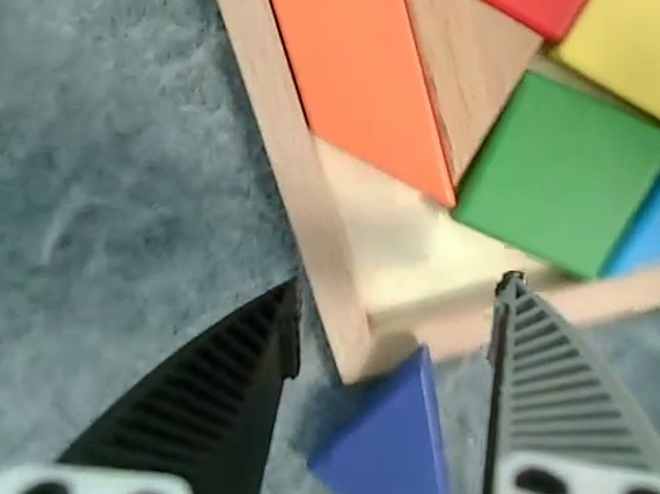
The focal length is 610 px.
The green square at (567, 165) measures 3.6 cm across.
